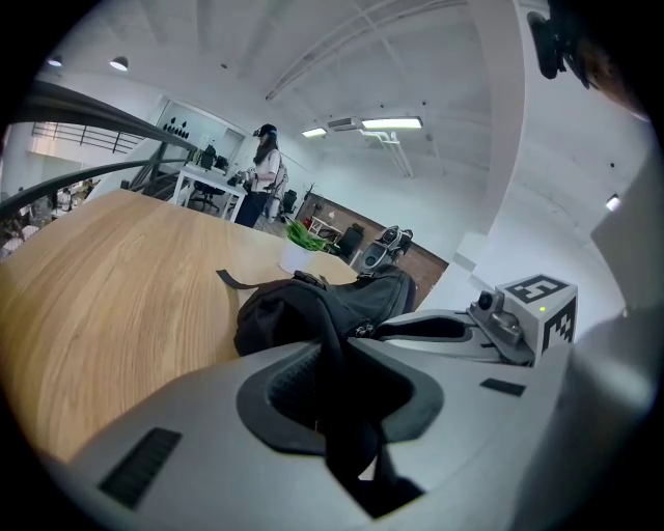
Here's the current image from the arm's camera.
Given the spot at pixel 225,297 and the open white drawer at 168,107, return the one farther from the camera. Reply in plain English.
I don't see any open white drawer in this image.

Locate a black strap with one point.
338,394

